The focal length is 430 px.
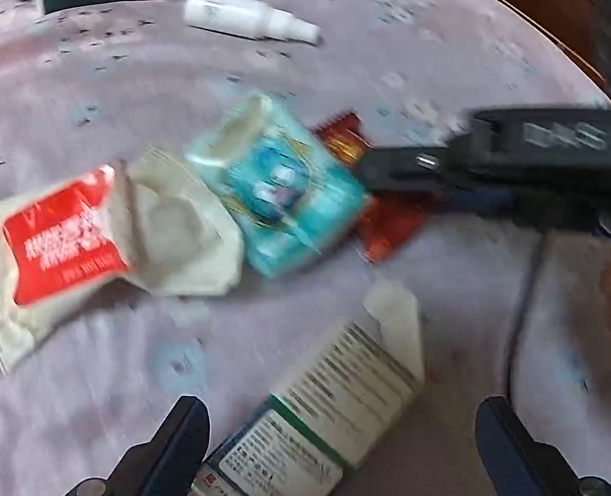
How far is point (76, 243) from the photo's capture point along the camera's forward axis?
0.459 ft

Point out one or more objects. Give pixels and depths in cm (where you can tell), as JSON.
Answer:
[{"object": "red label", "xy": [69, 243], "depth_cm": 14.0}, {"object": "white-and-green medicine carton", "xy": [312, 423]}]

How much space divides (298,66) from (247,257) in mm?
162

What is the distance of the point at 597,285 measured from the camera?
222 millimetres

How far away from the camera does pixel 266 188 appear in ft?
0.592

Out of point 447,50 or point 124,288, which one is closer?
point 124,288

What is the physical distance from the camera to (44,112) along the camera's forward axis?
0.215 m

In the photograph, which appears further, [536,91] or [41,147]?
[536,91]

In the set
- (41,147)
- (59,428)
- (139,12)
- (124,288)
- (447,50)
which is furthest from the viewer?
(447,50)

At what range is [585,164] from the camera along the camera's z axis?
0.098 metres

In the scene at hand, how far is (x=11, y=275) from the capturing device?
14.0cm

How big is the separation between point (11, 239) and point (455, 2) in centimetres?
49.3

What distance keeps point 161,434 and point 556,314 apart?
20.5 cm

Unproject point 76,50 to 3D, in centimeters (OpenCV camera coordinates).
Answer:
(-16.8, -14.7, 25.3)

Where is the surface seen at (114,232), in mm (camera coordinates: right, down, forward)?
(-67, -6, 139)

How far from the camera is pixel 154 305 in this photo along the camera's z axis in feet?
0.544

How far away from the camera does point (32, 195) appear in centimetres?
14.3

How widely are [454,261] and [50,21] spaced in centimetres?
32.0
